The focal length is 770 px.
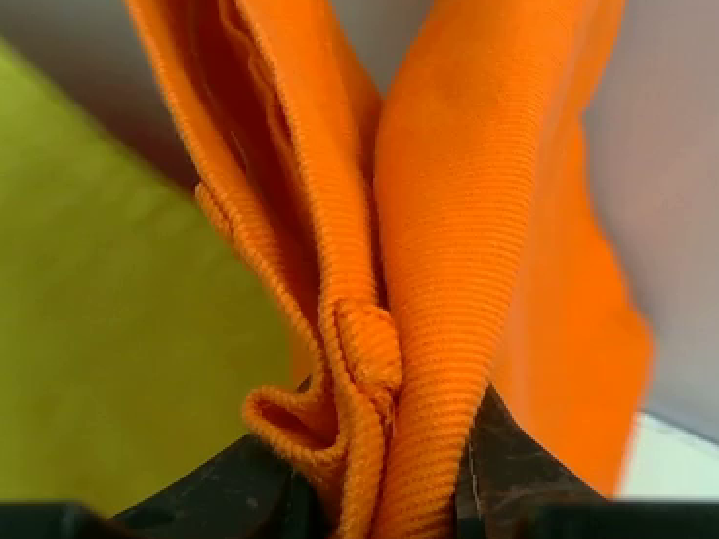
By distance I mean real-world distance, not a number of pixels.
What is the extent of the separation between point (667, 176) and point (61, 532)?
297 millimetres

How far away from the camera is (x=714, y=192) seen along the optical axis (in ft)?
0.964

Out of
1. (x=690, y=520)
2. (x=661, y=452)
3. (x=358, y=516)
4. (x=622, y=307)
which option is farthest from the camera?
(x=661, y=452)

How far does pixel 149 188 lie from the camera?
349mm

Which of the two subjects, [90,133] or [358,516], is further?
[90,133]

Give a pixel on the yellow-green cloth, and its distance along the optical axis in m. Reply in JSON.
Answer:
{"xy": [0, 288], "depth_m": 0.310}

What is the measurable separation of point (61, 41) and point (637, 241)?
26.3 centimetres

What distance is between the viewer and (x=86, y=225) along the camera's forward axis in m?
0.332

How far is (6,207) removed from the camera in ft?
1.045

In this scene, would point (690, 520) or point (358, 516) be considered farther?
point (358, 516)

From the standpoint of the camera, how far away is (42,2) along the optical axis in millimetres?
327

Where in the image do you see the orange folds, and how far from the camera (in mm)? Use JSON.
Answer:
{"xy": [409, 268], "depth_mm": 103}

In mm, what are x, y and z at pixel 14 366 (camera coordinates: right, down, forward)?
(-130, 37, 303)

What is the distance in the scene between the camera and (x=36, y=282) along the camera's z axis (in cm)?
31.7

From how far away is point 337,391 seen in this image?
0.092 meters

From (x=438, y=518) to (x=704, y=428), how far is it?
42.3cm

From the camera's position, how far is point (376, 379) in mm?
92

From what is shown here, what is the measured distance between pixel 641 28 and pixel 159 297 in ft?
0.721

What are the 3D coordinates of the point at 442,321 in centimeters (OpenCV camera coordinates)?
(1.1, 0.7, 9.7)
